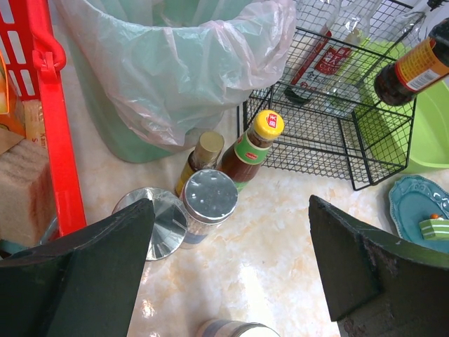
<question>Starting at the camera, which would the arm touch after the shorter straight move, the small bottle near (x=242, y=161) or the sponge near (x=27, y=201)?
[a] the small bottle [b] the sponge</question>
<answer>[b]</answer>
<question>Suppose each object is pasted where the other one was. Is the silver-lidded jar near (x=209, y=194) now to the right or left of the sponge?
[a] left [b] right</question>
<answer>[a]</answer>
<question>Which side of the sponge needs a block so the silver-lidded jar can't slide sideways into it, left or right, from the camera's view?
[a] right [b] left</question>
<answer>[a]</answer>
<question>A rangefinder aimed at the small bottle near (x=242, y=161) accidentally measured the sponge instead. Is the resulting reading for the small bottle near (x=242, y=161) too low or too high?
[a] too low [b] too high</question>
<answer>[a]</answer>
